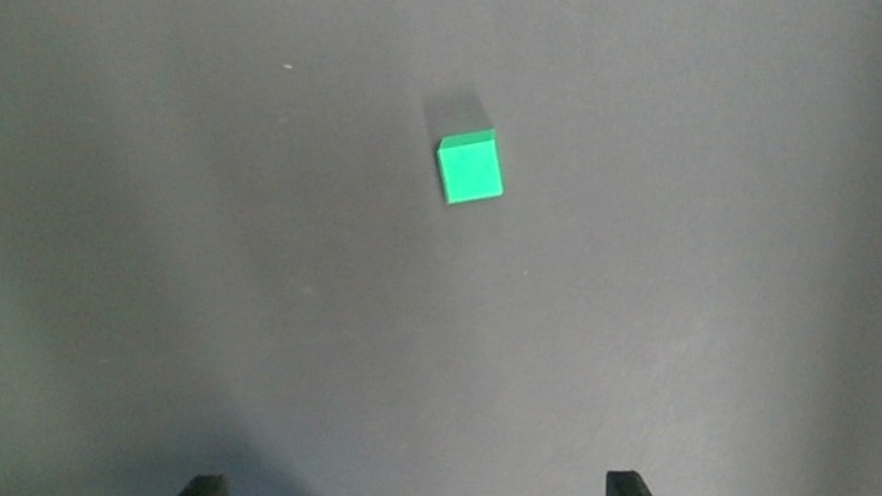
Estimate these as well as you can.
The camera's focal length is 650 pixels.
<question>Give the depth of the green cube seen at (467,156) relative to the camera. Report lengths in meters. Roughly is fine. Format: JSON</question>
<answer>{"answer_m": 0.41}</answer>
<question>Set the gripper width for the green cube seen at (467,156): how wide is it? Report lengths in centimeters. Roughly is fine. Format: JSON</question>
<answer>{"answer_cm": 4}</answer>
